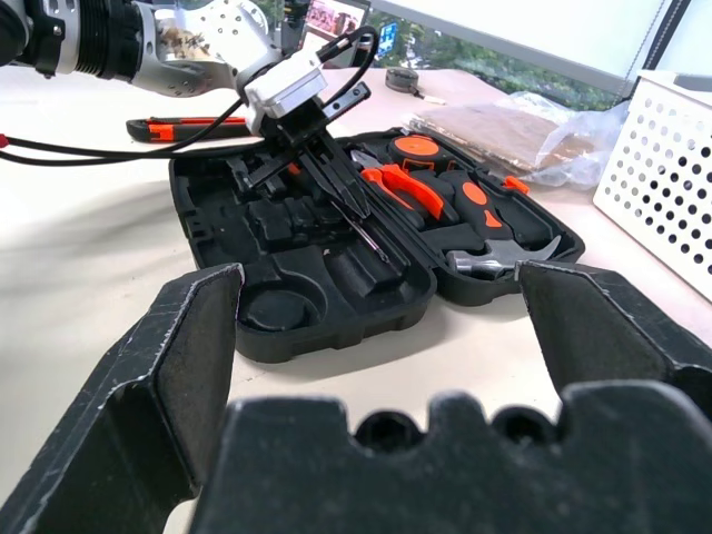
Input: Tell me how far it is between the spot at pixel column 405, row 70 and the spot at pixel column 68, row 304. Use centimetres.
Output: 64.5cm
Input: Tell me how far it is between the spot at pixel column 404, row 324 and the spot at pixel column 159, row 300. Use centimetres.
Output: 21.2cm
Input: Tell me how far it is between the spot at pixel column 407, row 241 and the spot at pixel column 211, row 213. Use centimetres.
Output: 15.0cm
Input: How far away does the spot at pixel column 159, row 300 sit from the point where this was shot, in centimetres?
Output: 7.2cm
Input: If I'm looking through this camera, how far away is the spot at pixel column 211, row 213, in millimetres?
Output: 335mm
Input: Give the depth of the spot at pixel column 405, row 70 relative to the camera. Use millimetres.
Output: 739mm
